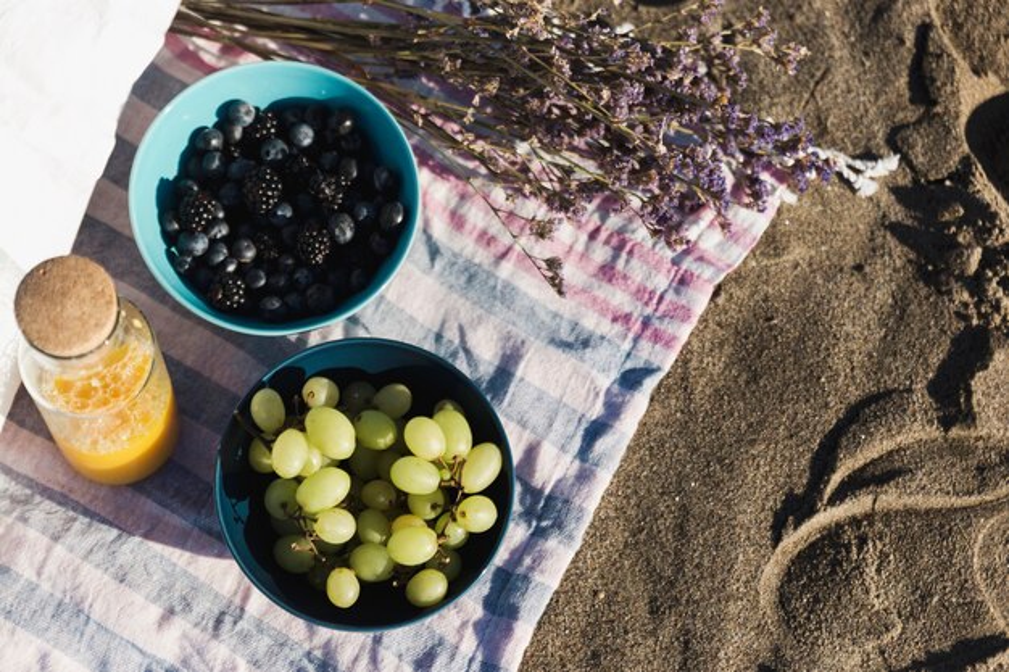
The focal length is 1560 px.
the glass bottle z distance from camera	0.73 m
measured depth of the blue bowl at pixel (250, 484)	0.79 m
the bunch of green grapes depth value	0.78 m
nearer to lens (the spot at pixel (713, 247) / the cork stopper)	the cork stopper
